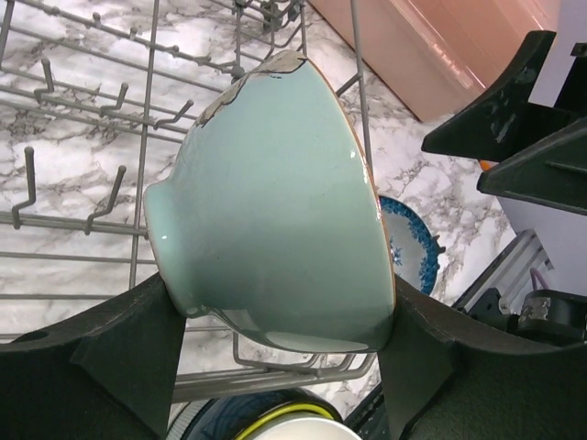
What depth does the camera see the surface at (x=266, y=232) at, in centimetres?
Seen from the camera, the surface at (x=266, y=232) lies at a depth of 9.7 cm.
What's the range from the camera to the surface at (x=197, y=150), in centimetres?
The surface at (x=197, y=150) lies at roughly 11.0 cm from the camera.
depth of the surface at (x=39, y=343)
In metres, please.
The distance between the lens and the surface at (x=39, y=343) is 0.067 m.
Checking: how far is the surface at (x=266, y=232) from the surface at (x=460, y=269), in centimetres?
Measured in 3D, the distance from the surface at (x=266, y=232) to the surface at (x=460, y=269) is 55.1 cm.
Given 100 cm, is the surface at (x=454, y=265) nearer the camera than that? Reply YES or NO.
YES.
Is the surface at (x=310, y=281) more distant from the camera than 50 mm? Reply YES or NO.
YES.
